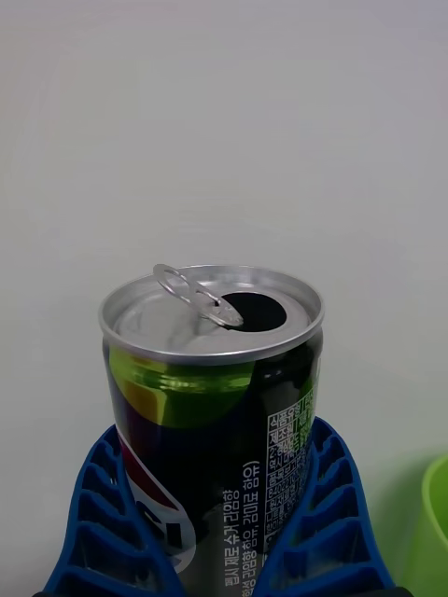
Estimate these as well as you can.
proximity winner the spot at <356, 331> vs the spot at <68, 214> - the spot at <68, 214>
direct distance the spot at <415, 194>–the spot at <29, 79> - 20.7 centimetres
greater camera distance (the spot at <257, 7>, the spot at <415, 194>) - the spot at <415, 194>
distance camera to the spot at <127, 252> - 18.1 centimetres
